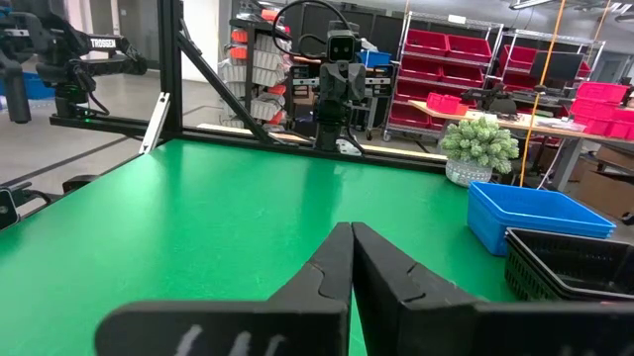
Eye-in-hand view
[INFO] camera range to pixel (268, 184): 22.3 in
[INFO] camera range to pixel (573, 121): 99.5 in
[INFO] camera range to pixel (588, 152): 129.1 in
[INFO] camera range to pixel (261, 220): 17.6 in
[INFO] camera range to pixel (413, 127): 173.7 in
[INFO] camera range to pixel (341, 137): 30.2 in
